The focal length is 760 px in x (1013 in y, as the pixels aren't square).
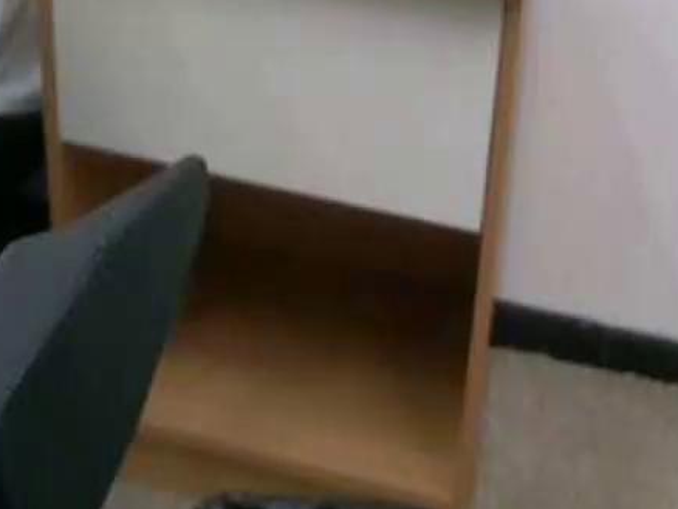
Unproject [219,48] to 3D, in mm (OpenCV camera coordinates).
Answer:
(-92, -122, 605)

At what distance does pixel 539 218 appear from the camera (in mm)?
918

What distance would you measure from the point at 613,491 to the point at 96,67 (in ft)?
1.986

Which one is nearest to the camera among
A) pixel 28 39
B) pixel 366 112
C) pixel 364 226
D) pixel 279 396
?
pixel 366 112

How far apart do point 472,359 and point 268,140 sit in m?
0.222

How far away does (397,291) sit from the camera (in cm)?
93.5

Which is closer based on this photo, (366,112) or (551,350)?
(366,112)

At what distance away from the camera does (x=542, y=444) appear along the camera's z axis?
2.812 feet

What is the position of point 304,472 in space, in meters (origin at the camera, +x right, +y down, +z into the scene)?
(-0.029, 0.152, 0.735)

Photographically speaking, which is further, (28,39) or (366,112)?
(28,39)

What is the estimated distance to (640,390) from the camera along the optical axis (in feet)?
3.054

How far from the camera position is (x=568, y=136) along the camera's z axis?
0.873 meters

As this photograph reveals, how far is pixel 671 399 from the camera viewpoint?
3.014 feet

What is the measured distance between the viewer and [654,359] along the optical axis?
93.5 cm

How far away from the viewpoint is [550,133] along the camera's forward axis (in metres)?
0.878

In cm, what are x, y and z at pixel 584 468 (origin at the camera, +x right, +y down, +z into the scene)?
(27.5, 18.0, 83.0)

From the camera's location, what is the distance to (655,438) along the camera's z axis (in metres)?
0.867

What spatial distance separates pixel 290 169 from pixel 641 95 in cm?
45.1

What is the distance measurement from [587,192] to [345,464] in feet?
1.286

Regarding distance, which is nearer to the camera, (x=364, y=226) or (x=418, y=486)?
(x=418, y=486)

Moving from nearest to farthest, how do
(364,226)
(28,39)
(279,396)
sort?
1. (28,39)
2. (279,396)
3. (364,226)

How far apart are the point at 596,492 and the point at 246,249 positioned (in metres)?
0.475

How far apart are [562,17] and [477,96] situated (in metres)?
0.326
